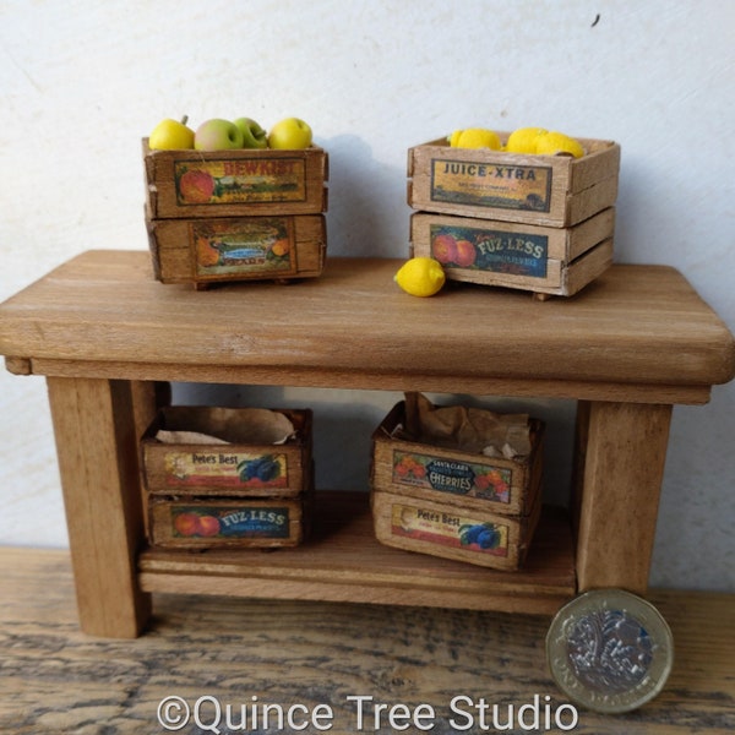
Question: The wooden crate near [513, 184], length end to end?
[A] 1.5 inches
[B] 1.0 inches
Answer: A

Question: The pile of apples in crate near [229, 135], length end to end?
[A] 0.6 inches
[B] 1.2 inches
Answer: B

Question: The crumpled paper near [226, 426], length end to end?
[A] 1.1 inches
[B] 1.6 inches
Answer: A

Question: How far is the stacked wooden crate near [516, 214] from where the picture was taken?
[A] 9.8 inches
[B] 5.7 inches
[C] 3.3 inches
[D] 16.7 inches
Answer: A

Question: Grasp planning: width of the silver coin?
[A] 0.2 inches
[B] 0.9 inches
[C] 0.4 inches
[D] 1.9 inches
Answer: B

Question: What distance is the pile of apples in crate near [229, 135] from the camera at?
[A] 1.0 inches
[B] 4.6 inches
[C] 2.1 inches
[D] 10.0 inches
Answer: D

Question: Width across the stacked wooden crate near [516, 214], please.
[A] 2.2 inches
[B] 1.5 inches
Answer: B

